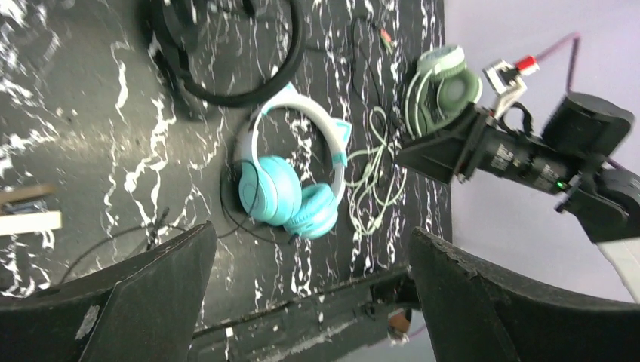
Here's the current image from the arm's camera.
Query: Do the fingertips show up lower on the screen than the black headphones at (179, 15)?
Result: Yes.
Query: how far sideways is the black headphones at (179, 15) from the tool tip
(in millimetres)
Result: I'd say 146 millimetres left.
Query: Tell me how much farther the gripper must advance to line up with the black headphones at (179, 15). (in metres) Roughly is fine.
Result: Something like 0.29 metres.
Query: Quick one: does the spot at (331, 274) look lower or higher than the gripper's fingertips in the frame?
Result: The spot at (331, 274) is lower in the frame.
